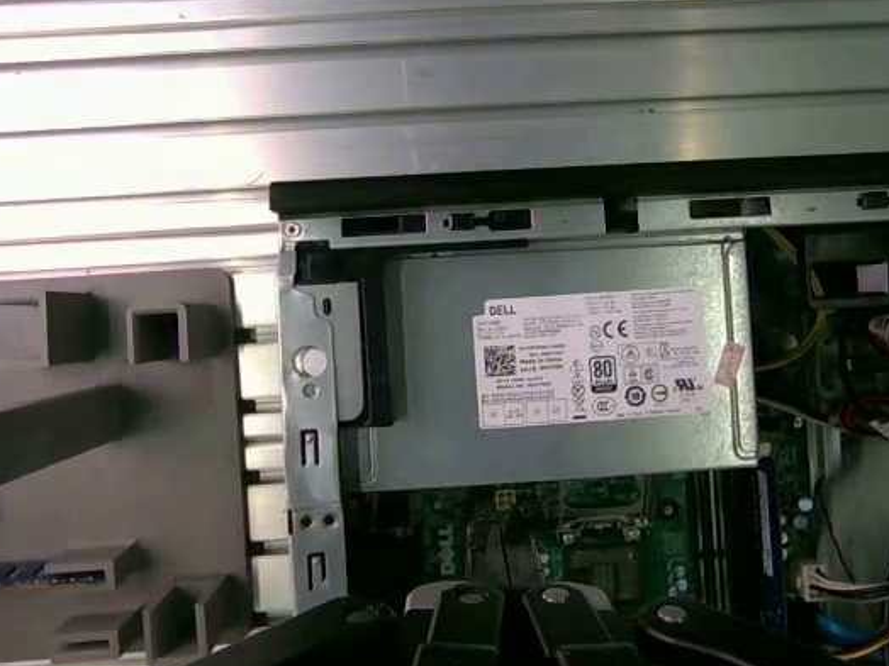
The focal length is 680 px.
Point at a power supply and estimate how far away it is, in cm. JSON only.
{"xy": [564, 382], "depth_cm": 22.3}
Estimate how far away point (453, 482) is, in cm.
22.2
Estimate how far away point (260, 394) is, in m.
0.378
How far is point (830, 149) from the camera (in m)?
0.388
